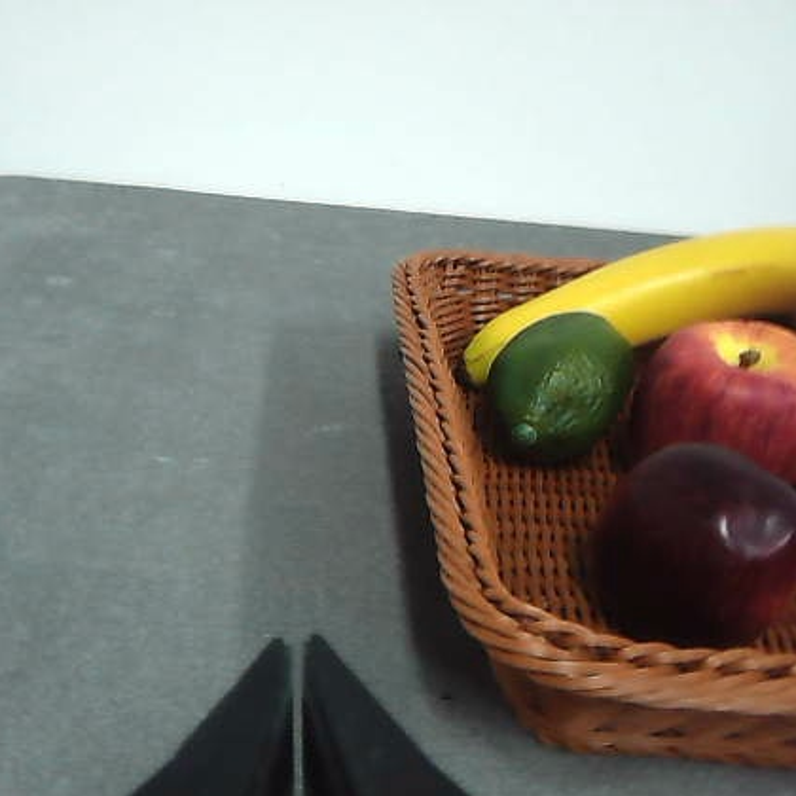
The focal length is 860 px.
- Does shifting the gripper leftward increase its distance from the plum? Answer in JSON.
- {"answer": true}
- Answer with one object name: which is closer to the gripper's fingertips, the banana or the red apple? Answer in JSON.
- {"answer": "red apple"}
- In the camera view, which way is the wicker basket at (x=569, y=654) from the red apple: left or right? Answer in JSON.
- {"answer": "left"}
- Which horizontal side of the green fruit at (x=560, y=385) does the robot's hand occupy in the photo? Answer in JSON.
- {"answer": "left"}
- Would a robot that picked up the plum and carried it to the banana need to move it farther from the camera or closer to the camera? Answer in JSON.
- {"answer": "farther"}
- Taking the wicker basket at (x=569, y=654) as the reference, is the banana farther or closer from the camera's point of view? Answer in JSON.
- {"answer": "farther"}
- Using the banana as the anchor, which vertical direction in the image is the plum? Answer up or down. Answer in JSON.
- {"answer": "down"}
